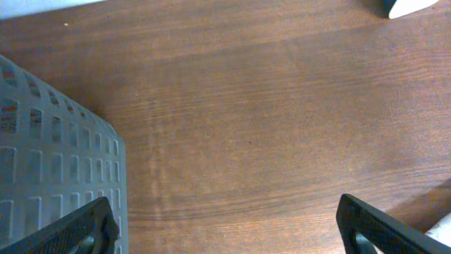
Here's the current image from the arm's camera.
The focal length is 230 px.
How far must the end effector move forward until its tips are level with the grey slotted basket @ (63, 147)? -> about 0.115 metres
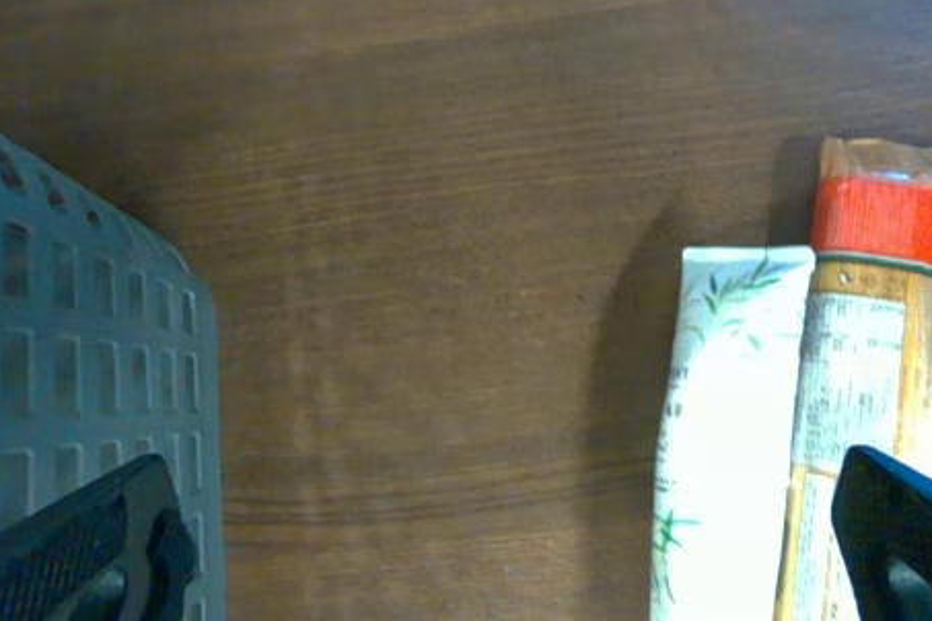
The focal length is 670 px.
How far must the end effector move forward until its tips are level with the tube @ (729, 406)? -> about 0.167 metres
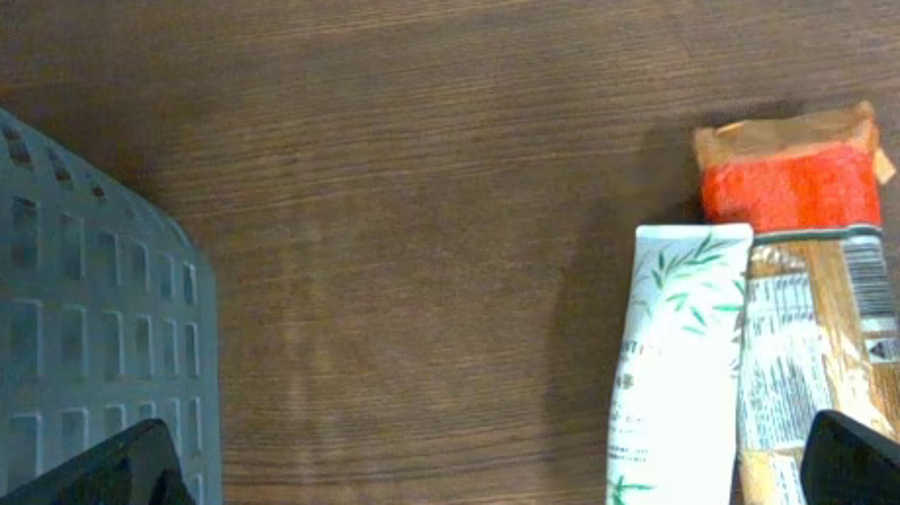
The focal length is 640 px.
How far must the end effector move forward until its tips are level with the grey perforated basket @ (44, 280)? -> about 0.116 metres
